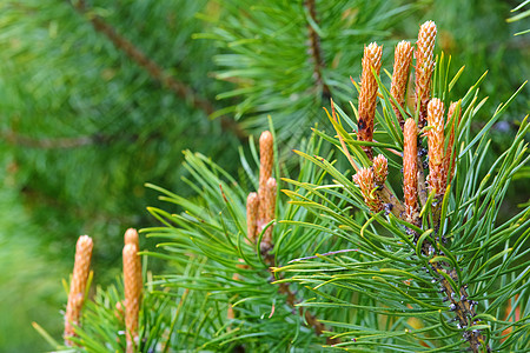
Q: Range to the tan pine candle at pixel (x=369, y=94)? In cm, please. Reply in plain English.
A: From where the picture was taken, the tan pine candle at pixel (x=369, y=94) is about 36.8cm away.
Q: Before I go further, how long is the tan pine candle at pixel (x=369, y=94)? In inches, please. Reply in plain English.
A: The actual length of the tan pine candle at pixel (x=369, y=94) is close to 2.0in.
